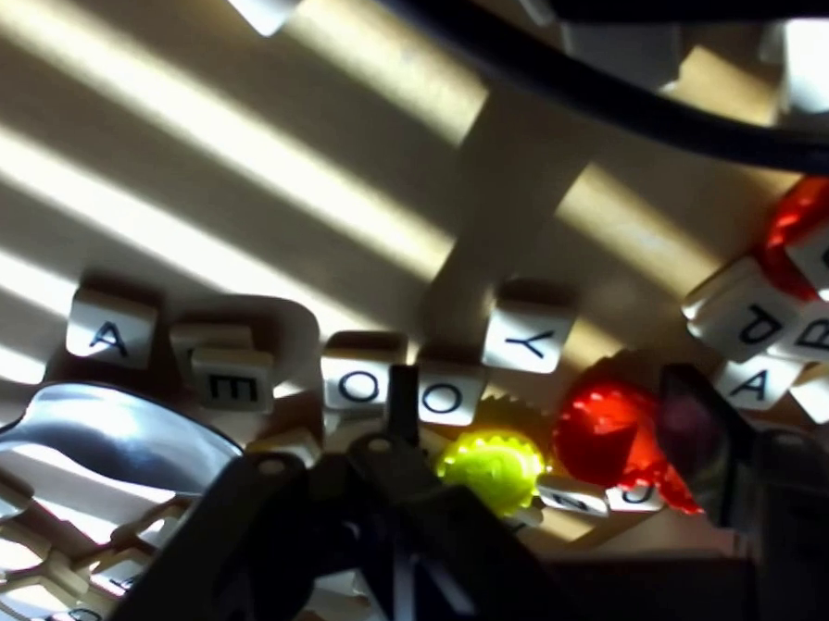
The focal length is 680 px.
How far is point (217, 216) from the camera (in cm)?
14.6
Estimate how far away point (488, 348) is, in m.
0.163
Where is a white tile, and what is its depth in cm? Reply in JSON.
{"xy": [112, 321], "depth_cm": 15.7}
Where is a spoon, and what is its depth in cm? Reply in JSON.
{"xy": [112, 430], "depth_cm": 17.2}
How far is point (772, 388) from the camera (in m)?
0.170
